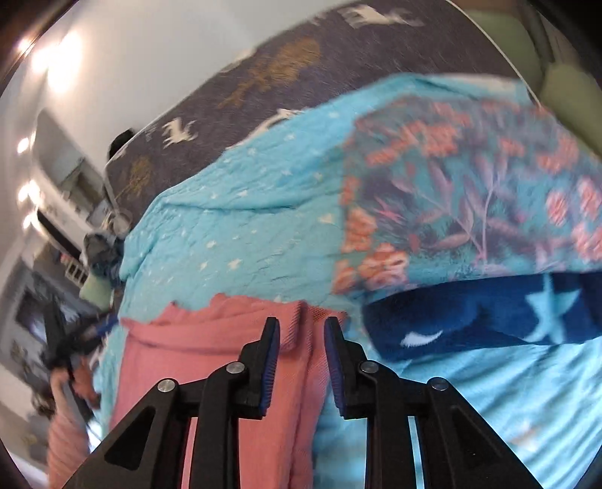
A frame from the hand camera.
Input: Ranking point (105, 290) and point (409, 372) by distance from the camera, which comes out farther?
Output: Point (105, 290).
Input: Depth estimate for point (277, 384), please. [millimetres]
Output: About 157 mm.
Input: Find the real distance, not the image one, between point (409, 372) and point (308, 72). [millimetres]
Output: About 788 mm.
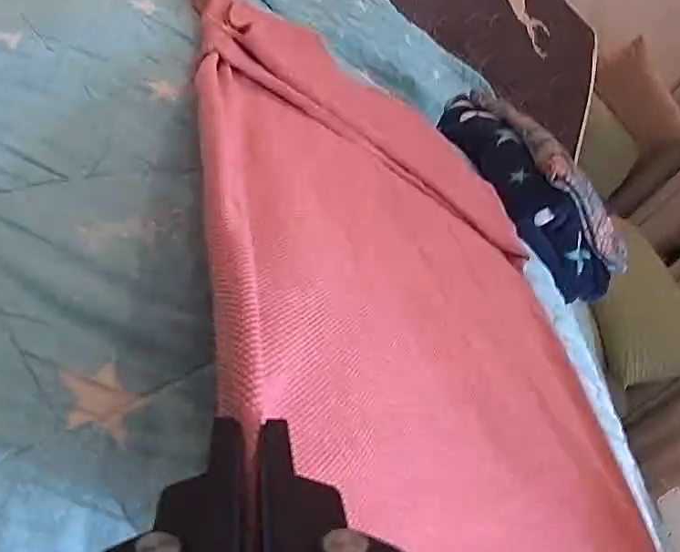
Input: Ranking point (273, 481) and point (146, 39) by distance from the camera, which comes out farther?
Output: Point (146, 39).
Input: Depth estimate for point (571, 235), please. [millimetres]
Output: About 669 mm.
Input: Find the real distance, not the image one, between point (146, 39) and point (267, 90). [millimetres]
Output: About 94 mm.
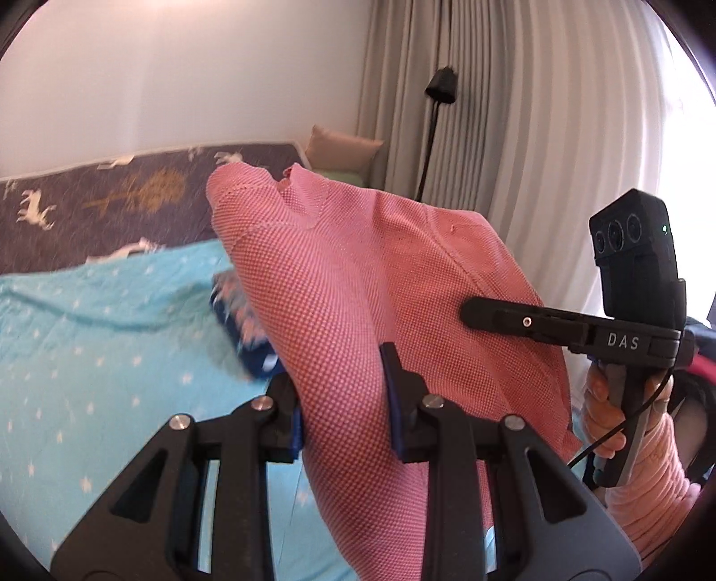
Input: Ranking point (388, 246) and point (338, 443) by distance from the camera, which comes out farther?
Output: Point (388, 246).
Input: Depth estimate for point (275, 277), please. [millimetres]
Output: About 97 mm.
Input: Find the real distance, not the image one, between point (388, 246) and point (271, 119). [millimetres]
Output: About 1361 mm.
